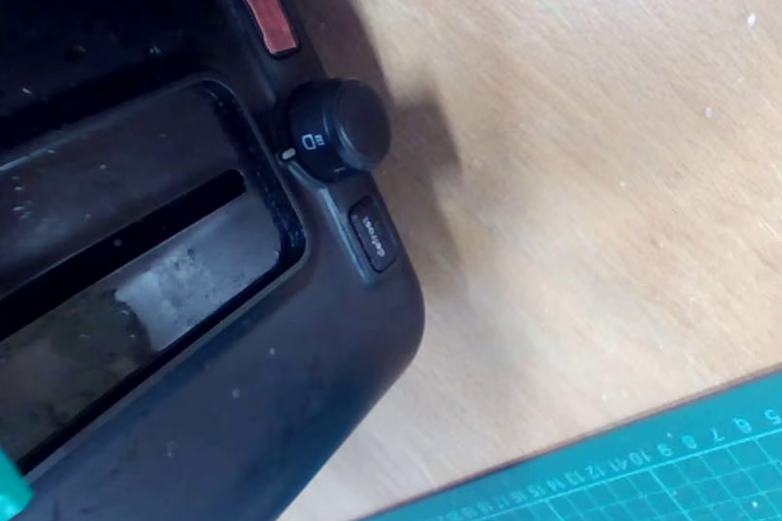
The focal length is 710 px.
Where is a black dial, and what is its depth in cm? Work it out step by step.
Position in the image: (337, 128)
Edges: (326, 80), (351, 175)
Apparent size = √((351 − 326)² + (175 − 80)²) = 98 px
Actual size ≈ 4.1 cm
Distance from the camera = focal length × actual size / apparent size = 710 × 4.1 / 98 = 29.7 cm
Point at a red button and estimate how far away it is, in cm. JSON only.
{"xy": [267, 15], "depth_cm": 30.5}
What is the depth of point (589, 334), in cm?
38.4
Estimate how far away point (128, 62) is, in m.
0.253
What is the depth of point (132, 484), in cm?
22.5
